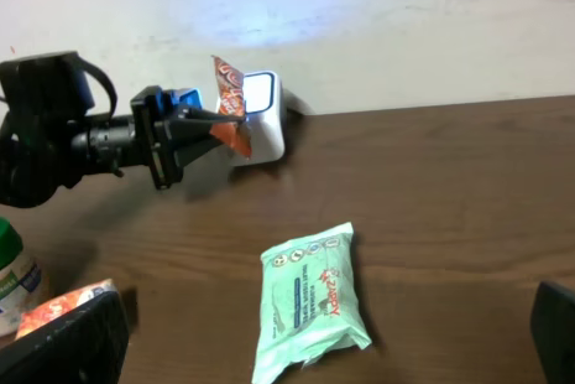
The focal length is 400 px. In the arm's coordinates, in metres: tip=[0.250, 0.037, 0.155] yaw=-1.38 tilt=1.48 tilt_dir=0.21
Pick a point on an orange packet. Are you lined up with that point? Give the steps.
Orange packet: at (52, 305)
Going straight down, the gripper lands: below the picture
Gap right in the picture ≈ -0.245 m
Gap up in the picture ≈ 0.159 m
Picture right, in the arm's axes = (cos(yaw), sin(yaw)) = (cos(-1.38), sin(-1.38)) = (0.190, -0.982)
Picture up, in the arm's axes = (-sin(yaw), cos(yaw)) = (0.982, 0.190)
Move = gap right × picture right + gap up × picture up = -0.245 × (0.190, -0.982) + 0.159 × (0.982, 0.190) = (0.110, 0.271) m
Goal = tip + move = (0.250, 0.037) + (0.110, 0.271) = (0.360, 0.308) m
Length of the move = √(0.110² + 0.271²) = 0.292 m
Lined up (within 0.02 m)? 0.292 ≥ 0.02, so no
